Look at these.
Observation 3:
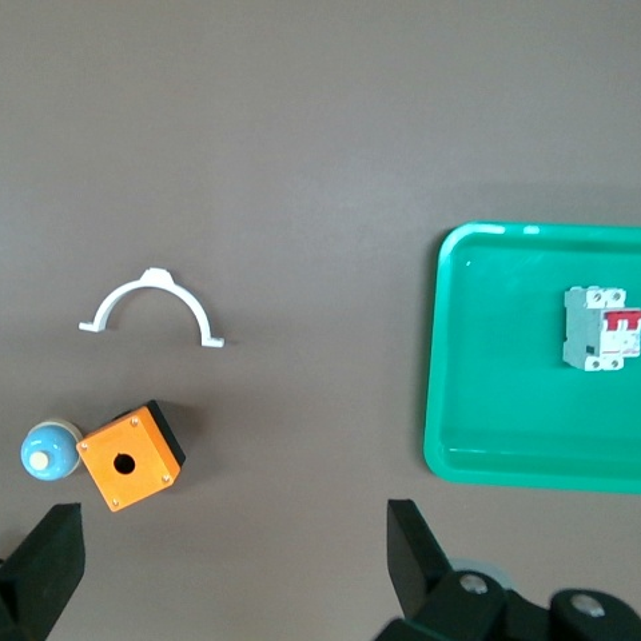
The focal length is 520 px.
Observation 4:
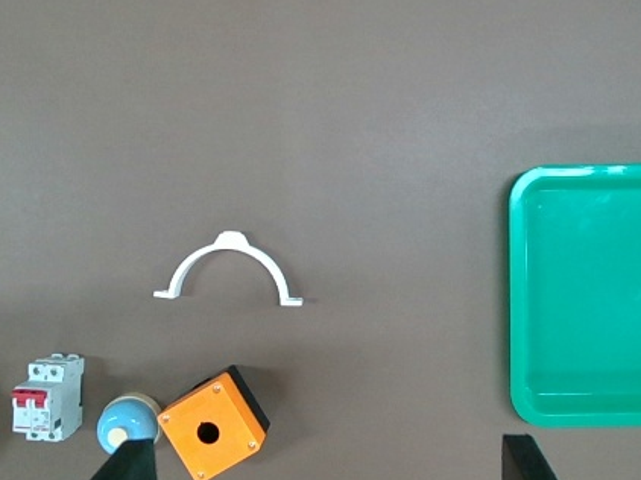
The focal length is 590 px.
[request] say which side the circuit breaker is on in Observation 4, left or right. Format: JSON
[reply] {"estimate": "left"}
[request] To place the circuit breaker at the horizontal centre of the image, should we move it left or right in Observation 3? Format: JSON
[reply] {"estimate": "left"}
